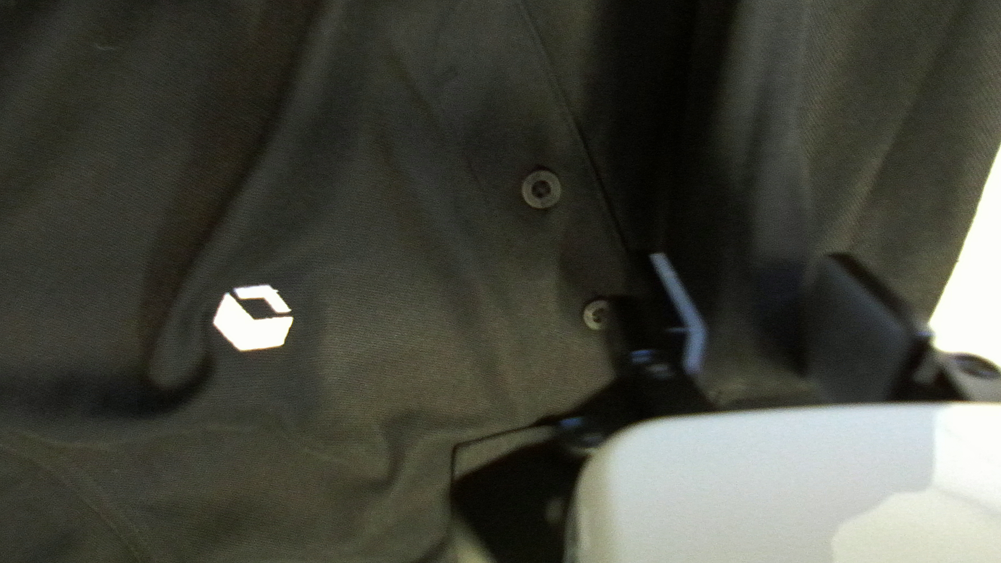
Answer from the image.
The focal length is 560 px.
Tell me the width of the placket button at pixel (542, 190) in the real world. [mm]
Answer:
12 millimeters
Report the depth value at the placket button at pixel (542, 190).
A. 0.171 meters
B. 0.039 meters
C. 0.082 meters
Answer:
A.
